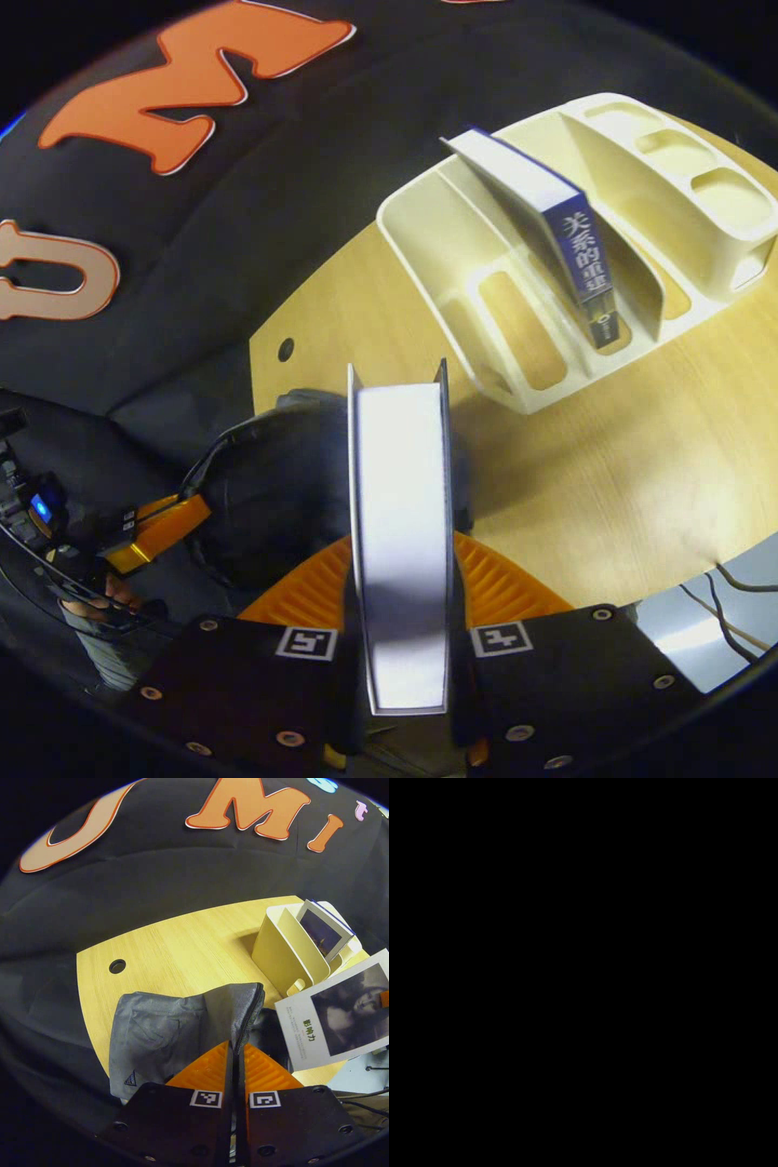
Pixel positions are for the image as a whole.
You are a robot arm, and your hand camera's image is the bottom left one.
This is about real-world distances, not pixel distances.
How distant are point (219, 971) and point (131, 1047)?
330mm

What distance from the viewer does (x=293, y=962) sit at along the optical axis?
355 mm

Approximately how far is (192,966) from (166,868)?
340mm

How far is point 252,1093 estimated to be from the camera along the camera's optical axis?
61 millimetres

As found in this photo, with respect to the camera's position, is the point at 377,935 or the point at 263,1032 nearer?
the point at 263,1032

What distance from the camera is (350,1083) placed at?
22.06 inches

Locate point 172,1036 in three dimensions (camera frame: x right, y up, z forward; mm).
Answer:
(-55, -161, 362)

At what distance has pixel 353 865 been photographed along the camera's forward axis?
0.434 metres

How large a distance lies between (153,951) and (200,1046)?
347 millimetres

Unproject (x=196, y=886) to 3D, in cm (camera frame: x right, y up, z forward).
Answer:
(-0.8, 32.9, 52.6)

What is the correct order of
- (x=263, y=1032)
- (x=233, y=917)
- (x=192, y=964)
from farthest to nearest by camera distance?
(x=233, y=917)
(x=192, y=964)
(x=263, y=1032)

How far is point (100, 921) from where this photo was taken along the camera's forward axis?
0.481m

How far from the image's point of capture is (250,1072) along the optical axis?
87 millimetres

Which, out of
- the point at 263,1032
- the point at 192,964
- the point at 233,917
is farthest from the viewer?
the point at 233,917

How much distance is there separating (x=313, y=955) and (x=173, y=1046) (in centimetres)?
42.8

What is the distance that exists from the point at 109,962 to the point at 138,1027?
10.70 inches

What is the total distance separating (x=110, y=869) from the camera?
1.109ft

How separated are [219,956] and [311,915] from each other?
307 millimetres

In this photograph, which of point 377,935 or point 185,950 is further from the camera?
point 377,935

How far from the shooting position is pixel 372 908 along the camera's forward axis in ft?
1.899

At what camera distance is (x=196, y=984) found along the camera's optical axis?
18.35 inches

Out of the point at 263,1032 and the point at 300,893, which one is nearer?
the point at 263,1032

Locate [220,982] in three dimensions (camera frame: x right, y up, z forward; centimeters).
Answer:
(7.1, -3.0, 46.9)
